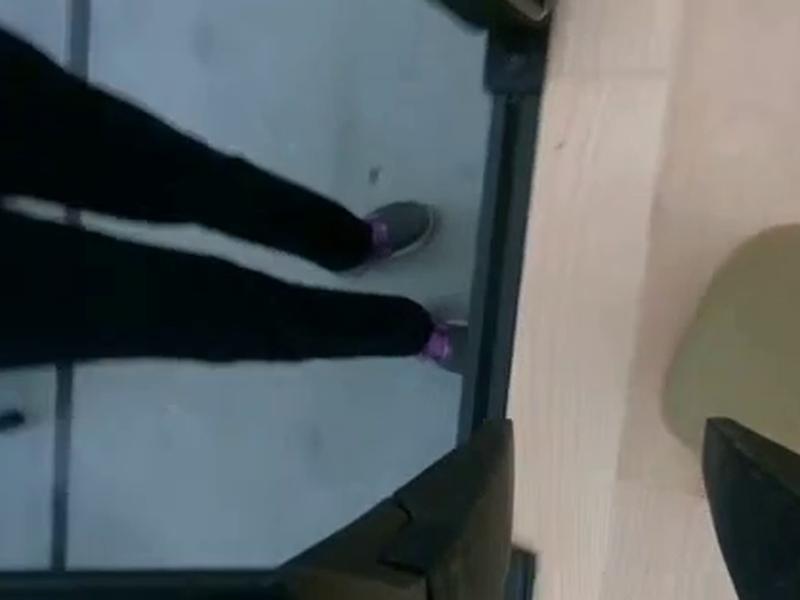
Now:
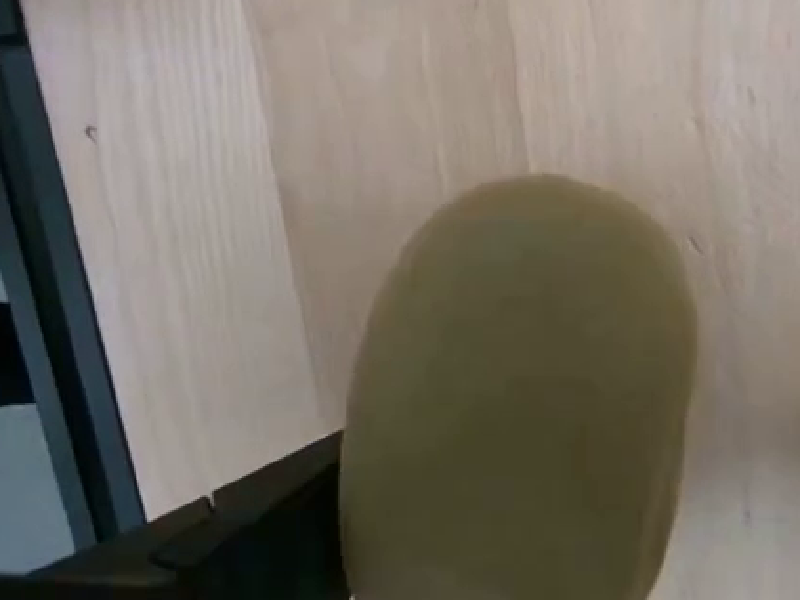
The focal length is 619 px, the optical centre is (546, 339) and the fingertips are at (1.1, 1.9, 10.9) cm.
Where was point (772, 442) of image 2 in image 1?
out of view
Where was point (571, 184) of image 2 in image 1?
out of view
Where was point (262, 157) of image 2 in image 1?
[650, 185]
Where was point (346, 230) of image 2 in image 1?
[687, 236]
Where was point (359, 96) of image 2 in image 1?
[716, 165]
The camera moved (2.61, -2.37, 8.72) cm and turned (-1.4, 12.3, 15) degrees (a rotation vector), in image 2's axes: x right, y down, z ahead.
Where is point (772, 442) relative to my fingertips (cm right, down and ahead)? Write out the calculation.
In image 1: out of view, so can't triangulate
Estimated depth ≈ 10.8 cm
Right of the camera = (x − centre x) × depth / focal length = (772 − 546) × 10.8 / 619 = 3.9 cm
Down from the camera = (y − centre y) × depth / focal length = (442 − 339) × 10.8 / 619 = 1.8 cm
Offset = (right, down, depth) − fingertips = (3.9, 1.8, 10.8) − (1.1, 1.9, 10.9) = (2.8, -0.1, -0.1) cm
If I closed now, would that point be between the fingertips? maybe
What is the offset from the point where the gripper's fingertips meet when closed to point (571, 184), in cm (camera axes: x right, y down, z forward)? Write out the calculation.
In image 1: out of view, so can't triangulate
Estimated depth ≈ 9.3 cm
Right of the camera = (x − centre x) × depth / focal length = (571 − 546) × 9.3 / 619 = 0.4 cm
Down from the camera = (y − centre y) × depth / focal length = (184 − 339) × 9.3 / 619 = -2.3 cm
Offset = (right, down, depth) − fingertips = (0.4, -2.3, 9.3) − (1.1, 1.9, 10.9) = (-0.7, -4.2, -1.6) cm
If I closed now, would that point be between the fingertips? no
